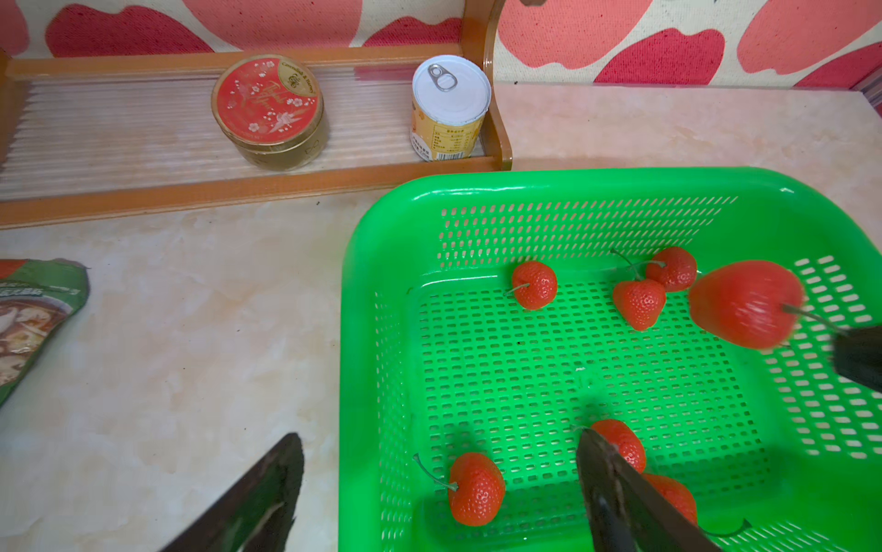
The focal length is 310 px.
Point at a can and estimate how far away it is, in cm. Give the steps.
Location: (451, 85)
Edge pixels: (412, 107), (487, 109)
Size in the image = √((487 − 412)² + (109 − 107)²) = 75 px
Physical size ≈ 6.9 cm
Depth = focal length × physical size ÷ size in the image = 310 × 6.9 ÷ 75 = 28.5 cm
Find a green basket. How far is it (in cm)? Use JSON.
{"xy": [463, 372], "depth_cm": 25.4}
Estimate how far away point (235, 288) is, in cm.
26.8
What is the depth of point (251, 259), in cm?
27.9
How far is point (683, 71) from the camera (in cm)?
43.9
